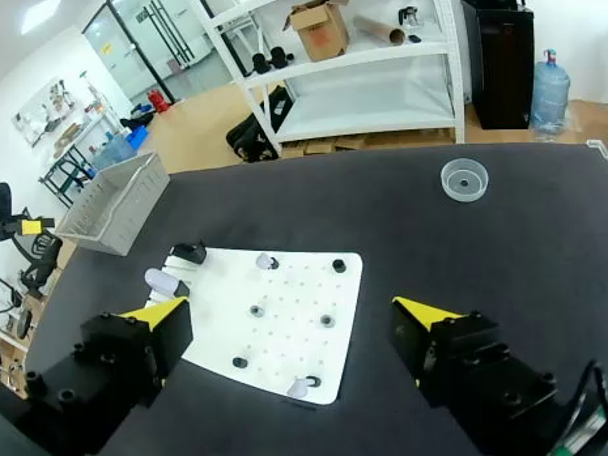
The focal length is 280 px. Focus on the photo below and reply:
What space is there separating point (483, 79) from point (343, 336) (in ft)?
4.851

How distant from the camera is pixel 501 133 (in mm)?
1205

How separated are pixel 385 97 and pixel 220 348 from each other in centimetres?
166.0

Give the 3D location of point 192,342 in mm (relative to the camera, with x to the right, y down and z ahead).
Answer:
(-125, 134, 280)

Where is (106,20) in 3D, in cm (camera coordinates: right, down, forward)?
(-313.4, -320.7, 255.0)

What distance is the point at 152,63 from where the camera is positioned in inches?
127.12

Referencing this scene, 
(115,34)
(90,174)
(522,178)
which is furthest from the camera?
(115,34)

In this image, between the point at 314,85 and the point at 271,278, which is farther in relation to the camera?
the point at 314,85

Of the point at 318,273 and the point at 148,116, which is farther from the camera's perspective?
the point at 148,116

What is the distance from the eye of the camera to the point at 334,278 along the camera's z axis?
11.25 inches

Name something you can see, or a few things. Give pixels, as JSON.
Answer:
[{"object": "small clear round dish", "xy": [462, 177]}]

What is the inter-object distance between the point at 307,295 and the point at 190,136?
2775 millimetres

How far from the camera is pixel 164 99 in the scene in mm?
3629

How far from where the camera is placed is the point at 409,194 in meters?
0.321

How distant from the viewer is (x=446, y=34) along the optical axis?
0.845 m

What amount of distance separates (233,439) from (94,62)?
18.065ft

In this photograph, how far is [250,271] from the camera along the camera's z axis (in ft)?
1.088

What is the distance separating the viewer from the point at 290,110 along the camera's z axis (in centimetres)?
182.9
